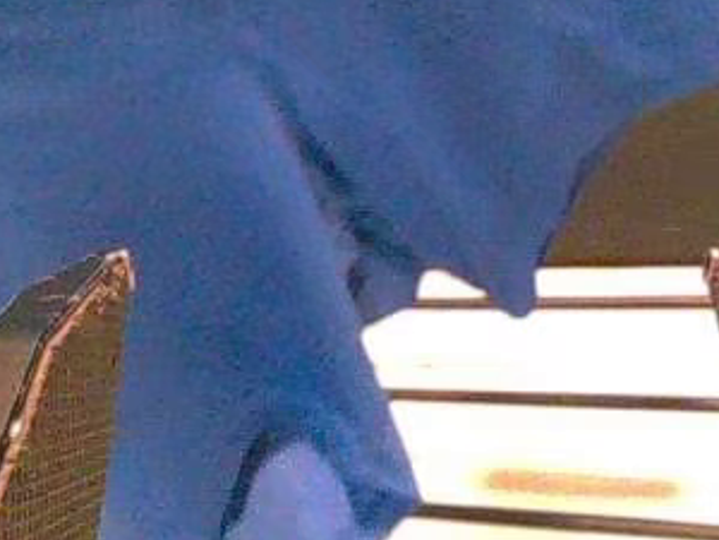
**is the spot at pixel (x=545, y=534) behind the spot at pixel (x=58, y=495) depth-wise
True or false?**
True.

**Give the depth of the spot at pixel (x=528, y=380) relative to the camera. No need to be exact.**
The spot at pixel (x=528, y=380) sits about 99 cm away.

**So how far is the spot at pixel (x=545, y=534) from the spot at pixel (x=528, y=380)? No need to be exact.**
Approximately 15 cm.

